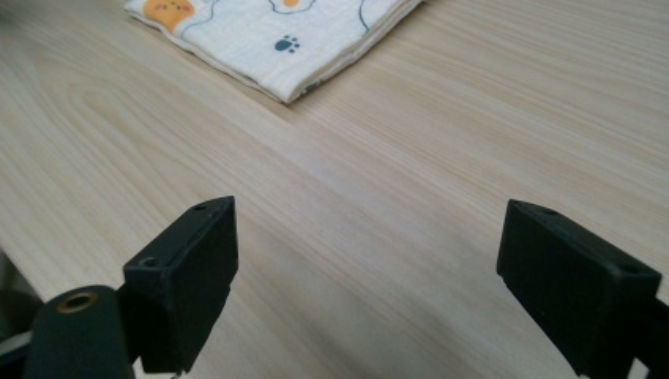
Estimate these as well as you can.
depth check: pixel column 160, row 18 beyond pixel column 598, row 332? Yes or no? yes
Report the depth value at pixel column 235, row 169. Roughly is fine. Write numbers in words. one hundred sixty-four millimetres
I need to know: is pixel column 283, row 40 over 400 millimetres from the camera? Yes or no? no
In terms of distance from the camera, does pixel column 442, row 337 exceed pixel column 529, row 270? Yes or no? yes
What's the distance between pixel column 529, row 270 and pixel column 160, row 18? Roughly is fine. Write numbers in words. two hundred forty-three millimetres
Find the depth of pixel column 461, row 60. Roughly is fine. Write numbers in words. two hundred six millimetres
